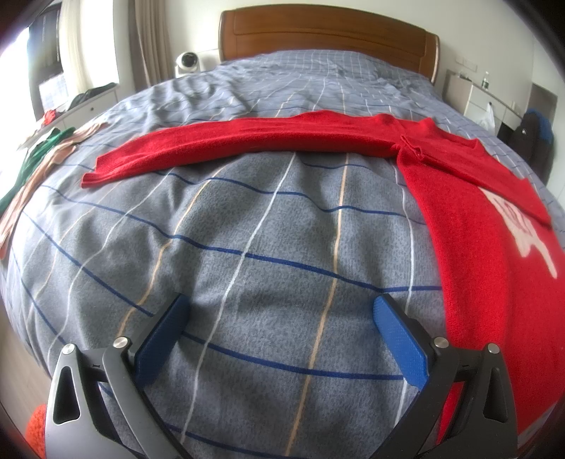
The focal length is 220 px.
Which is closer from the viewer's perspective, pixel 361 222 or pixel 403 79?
pixel 361 222

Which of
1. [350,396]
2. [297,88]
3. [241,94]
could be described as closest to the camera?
[350,396]

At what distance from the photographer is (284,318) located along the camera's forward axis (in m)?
0.09

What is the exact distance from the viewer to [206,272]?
4.23 inches

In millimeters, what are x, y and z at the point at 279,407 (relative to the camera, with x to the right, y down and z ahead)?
(-1, 70, 69)

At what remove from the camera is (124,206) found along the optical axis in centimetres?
13.6

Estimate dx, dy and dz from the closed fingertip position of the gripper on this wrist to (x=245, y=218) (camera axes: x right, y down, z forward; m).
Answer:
(-0.021, -0.045, 0.000)

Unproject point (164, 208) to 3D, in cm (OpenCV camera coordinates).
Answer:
(-8.0, -1.8, 13.6)

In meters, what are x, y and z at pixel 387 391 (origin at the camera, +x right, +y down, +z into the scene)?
(0.046, 0.067, 0.068)

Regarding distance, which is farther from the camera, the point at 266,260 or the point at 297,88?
the point at 297,88

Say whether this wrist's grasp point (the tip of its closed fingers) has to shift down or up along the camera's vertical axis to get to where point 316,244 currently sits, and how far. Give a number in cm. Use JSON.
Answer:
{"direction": "up", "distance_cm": 3.0}

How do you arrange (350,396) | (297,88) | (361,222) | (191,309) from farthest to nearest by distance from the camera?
1. (297,88)
2. (361,222)
3. (191,309)
4. (350,396)

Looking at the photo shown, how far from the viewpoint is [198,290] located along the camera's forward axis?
101 millimetres

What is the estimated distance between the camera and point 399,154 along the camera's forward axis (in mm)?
175

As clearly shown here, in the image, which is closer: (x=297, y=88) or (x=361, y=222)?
(x=361, y=222)

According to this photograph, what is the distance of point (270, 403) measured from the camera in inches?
2.74

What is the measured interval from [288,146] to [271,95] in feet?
0.90

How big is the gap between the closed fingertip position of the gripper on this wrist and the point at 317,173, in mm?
93

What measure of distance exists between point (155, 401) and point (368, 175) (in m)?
0.20

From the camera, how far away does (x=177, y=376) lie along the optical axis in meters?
0.07

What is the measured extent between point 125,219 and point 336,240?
14.1 cm

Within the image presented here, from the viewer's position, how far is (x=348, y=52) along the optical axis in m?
1.01

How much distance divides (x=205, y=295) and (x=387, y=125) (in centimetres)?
30.4

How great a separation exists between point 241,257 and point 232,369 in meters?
0.06

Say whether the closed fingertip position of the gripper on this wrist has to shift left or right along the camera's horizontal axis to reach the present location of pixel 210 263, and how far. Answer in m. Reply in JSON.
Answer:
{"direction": "left", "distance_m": 0.036}

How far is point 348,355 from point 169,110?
439 millimetres

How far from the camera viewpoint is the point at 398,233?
0.12 m
